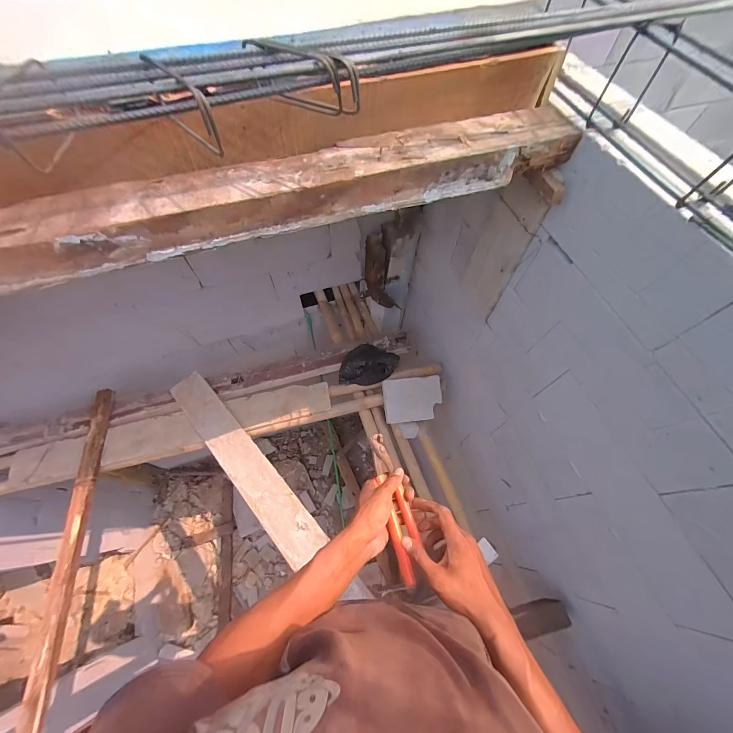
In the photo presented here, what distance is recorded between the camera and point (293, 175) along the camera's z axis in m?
0.546

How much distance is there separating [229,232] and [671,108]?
182.0 cm

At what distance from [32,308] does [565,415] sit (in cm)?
199.9

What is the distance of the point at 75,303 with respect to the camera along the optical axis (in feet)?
4.331

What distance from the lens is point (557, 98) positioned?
26.29 inches

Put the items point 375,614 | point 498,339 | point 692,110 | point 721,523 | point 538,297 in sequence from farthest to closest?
point 692,110, point 498,339, point 538,297, point 721,523, point 375,614

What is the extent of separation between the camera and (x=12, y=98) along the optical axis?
13.10 inches

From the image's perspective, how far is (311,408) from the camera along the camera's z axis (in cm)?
147.5

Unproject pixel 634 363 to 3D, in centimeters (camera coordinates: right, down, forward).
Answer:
(55.9, -0.5, 66.8)

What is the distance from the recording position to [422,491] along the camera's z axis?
1.411m

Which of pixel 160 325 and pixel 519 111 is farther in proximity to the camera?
pixel 160 325

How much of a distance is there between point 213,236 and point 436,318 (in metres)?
1.152

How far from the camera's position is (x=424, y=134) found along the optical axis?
2.008 ft

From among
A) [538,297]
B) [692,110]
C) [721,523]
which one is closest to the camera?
[721,523]

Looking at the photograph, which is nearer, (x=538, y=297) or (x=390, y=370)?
(x=538, y=297)

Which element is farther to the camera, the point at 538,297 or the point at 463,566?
the point at 538,297

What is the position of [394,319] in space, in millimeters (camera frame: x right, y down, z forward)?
(164, -282, 1897)

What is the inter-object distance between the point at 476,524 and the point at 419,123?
169.2 cm

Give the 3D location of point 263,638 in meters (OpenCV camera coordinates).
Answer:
(-0.125, 0.330, 0.388)

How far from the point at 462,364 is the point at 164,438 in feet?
4.594

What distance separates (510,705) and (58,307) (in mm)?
1838

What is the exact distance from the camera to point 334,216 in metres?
0.594

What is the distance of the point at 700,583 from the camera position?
0.649 m
